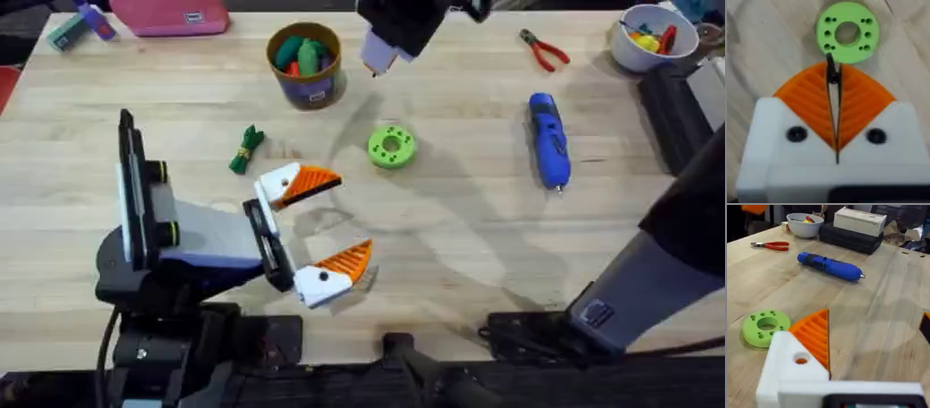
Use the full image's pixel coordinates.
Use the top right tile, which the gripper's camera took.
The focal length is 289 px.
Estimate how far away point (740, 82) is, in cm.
43.9
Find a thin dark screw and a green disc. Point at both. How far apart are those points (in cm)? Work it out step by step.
Thin dark screw: pixel (831, 74), depth ~ 18.6 cm
Green disc: pixel (847, 33), depth ~ 42.6 cm
Offset across the image ~ 5.4 cm
Depth offset = 42.6 - 18.6 = 24.0 cm
Distance = sqrt(offset across the image**2 + depth offset**2) = sqrt(5.4**2 + 24.0**2) = 24.6 cm
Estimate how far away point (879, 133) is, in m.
0.142
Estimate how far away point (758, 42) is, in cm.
42.2
